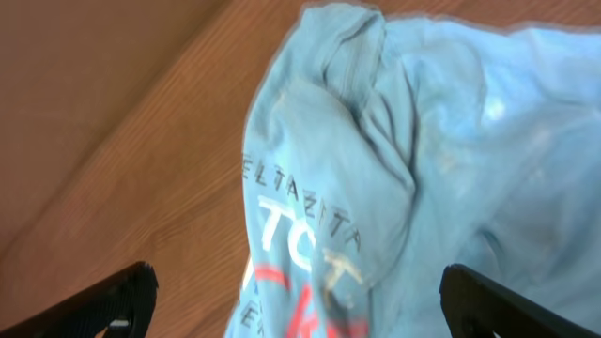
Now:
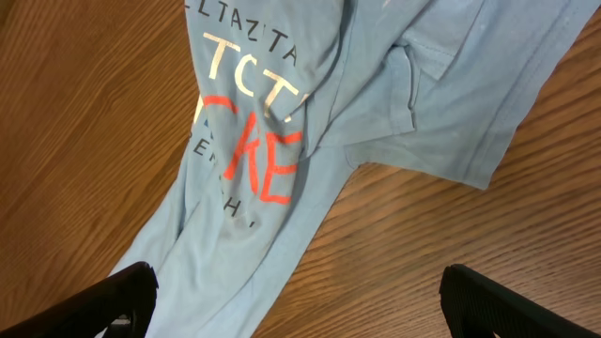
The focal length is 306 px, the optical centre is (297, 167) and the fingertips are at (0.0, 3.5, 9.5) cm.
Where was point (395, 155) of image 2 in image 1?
out of view
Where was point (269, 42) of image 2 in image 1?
[330, 224]
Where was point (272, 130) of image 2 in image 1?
[332, 317]
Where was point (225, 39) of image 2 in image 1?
[281, 208]
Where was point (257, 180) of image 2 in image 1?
out of view
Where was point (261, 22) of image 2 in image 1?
[320, 201]
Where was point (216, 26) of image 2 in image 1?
[272, 193]
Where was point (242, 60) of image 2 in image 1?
[298, 230]
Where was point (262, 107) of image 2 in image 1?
[320, 290]
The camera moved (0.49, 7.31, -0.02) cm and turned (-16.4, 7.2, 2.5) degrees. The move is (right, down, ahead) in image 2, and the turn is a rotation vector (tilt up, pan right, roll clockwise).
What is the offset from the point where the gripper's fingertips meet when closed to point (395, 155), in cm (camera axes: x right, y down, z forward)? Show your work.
Match in image 1: out of view, so can't triangulate
Depth ≈ 22.4 cm
Right of the camera = (x - centre x) * depth / focal length = (395 - 297) * 22.4 / 306 = 7.2 cm
Down from the camera = (y - centre y) * depth / focal length = (155 - 167) * 22.4 / 306 = -0.9 cm
Offset = (right, down, depth) - fingertips = (7.2, -0.9, 22.4) - (0.0, 3.5, 9.5) = (7.2, -4.4, 12.9) cm
Would the fingertips close on that exact spot? no
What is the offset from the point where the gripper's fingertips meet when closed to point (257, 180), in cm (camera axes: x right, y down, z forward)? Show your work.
Match in image 1: out of view, so can't triangulate
Depth ≈ 25.8 cm
Right of the camera = (x - centre x) * depth / focal length = (257 - 297) * 25.8 / 306 = -3.4 cm
Down from the camera = (y - centre y) * depth / focal length = (180 - 167) * 25.8 / 306 = 1.1 cm
Offset = (right, down, depth) - fingertips = (-3.4, 1.1, 25.8) - (0.0, 3.5, 9.5) = (-3.4, -2.4, 16.3) cm
Would the fingertips close on that exact spot? no
